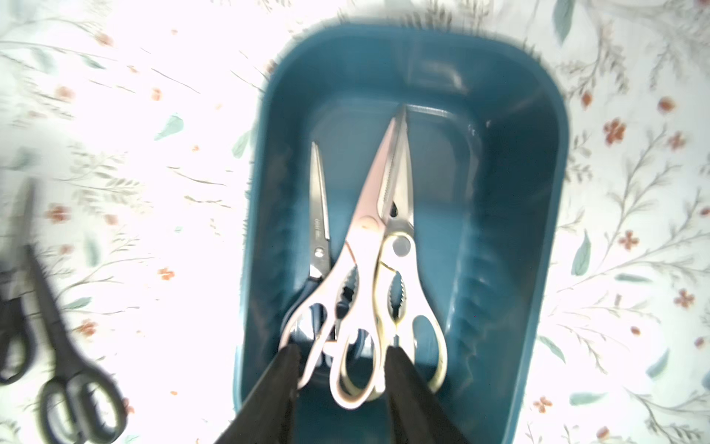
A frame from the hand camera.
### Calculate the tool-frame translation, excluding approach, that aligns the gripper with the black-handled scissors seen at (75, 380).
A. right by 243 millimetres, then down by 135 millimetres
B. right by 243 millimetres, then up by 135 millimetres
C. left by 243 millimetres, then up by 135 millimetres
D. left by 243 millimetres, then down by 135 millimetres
D.

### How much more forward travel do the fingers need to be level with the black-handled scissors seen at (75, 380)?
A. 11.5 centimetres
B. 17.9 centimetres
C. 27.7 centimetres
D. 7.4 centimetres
D.

